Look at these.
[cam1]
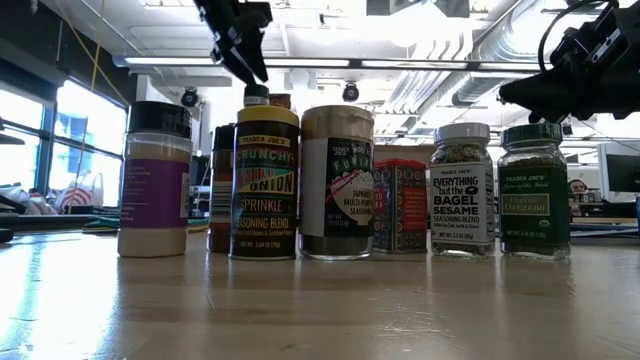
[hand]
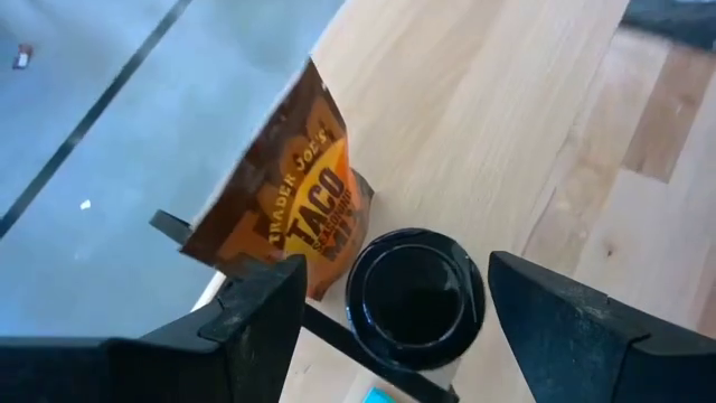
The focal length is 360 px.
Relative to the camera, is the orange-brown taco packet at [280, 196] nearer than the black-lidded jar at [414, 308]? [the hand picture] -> nope
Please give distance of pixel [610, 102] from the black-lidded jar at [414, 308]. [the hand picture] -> 395 millimeters
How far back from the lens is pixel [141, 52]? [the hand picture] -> 1671 millimeters
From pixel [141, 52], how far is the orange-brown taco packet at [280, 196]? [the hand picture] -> 1958 millimeters
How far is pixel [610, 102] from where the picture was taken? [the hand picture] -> 382 millimeters
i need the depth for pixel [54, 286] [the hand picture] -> 1356 millimeters
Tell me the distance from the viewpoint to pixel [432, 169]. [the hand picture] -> 234 millimeters
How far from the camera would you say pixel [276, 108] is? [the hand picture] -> 121 millimeters
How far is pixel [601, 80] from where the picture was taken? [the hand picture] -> 391 millimeters
